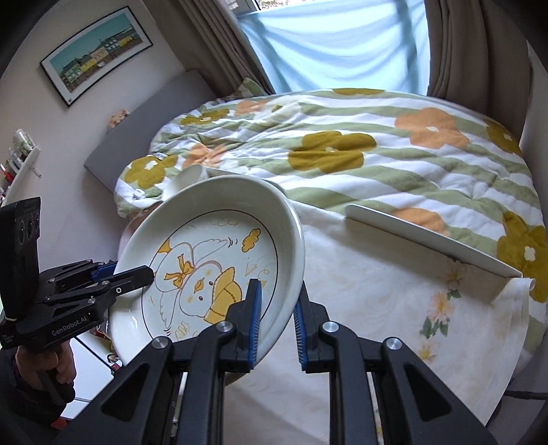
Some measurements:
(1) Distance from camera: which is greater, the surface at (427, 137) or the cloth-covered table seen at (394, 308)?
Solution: I'd go with the surface at (427, 137).
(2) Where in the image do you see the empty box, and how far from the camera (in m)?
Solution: I can't find the empty box in this picture.
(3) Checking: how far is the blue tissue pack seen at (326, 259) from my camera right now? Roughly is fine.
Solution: I can't tell, because I don't see any blue tissue pack.
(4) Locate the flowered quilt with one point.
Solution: (343, 147)
